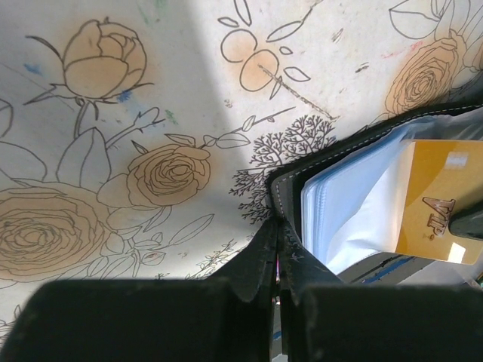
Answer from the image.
Euclidean distance to the gold credit card seen at (x=462, y=169) from fingertips (mm): 91
